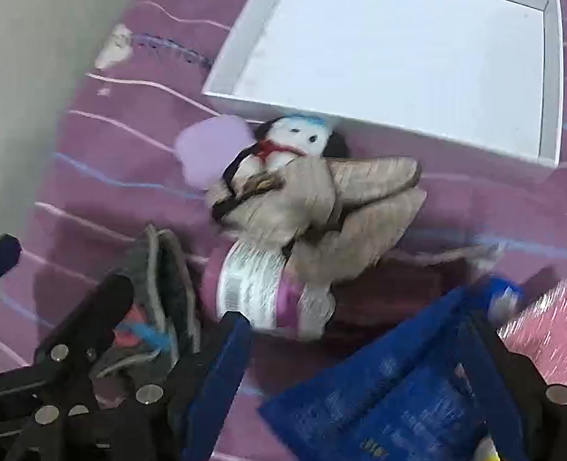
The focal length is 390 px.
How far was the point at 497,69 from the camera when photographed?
0.26 m

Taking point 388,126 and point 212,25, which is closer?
point 388,126

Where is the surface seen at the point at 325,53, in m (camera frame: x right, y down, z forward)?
(0.033, -0.155, 0.310)

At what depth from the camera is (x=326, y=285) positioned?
199mm

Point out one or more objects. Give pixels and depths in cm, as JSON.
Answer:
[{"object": "blue packet", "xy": [389, 417], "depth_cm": 16.5}, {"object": "small white plush dog", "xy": [295, 139], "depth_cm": 25.7}, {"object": "pink bubble pouch", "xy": [564, 336], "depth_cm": 14.2}, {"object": "empty white box", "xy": [408, 49], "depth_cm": 29.0}, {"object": "purple bottle", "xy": [264, 292], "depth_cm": 20.5}]

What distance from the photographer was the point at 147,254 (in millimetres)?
224

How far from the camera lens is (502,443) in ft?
0.21

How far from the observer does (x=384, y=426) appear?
0.16m

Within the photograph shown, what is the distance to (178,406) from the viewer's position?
0.07 meters

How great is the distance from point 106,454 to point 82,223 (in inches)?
9.55

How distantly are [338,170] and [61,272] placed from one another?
0.22m

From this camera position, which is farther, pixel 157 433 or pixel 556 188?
pixel 556 188

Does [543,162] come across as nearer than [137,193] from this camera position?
Yes

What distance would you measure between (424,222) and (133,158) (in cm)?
22.7

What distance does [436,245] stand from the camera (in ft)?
0.73

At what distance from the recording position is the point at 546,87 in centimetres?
23.9

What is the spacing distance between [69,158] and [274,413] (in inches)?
10.32

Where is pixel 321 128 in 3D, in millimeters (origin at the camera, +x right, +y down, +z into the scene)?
(25, -71, 259)
